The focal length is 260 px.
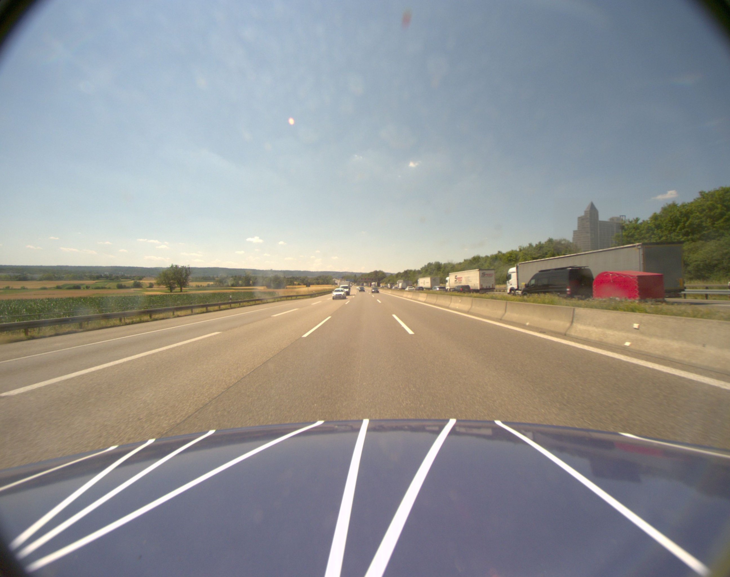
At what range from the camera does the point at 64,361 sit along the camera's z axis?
23.1ft

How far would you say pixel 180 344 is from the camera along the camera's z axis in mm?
8655

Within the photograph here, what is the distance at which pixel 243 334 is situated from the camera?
10.4 m

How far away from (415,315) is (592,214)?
83.4 ft

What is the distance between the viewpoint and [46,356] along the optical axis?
25.2 feet

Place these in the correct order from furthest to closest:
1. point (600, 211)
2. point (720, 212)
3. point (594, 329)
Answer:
point (720, 212), point (600, 211), point (594, 329)

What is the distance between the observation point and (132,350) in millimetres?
8124

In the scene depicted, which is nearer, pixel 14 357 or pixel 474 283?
pixel 14 357

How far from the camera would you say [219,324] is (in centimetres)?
1373

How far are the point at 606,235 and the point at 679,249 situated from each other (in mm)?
11888

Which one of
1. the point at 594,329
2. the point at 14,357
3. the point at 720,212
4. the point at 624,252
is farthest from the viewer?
the point at 720,212

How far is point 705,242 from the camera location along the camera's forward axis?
29557 mm

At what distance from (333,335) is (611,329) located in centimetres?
773

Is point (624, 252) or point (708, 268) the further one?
point (708, 268)

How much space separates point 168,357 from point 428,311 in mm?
13116

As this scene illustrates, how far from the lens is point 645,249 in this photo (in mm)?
16309

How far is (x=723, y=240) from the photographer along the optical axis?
27.0m

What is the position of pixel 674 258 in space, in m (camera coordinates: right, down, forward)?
(19.50, -2.10, 16.20)

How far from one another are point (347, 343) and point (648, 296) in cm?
1608

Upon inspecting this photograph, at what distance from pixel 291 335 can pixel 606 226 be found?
3344 cm

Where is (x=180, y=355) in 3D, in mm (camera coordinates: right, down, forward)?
(-5168, 1788, 7129)

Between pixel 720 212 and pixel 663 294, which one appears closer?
pixel 663 294

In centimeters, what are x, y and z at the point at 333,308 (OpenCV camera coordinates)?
(-287, 144, 2210)
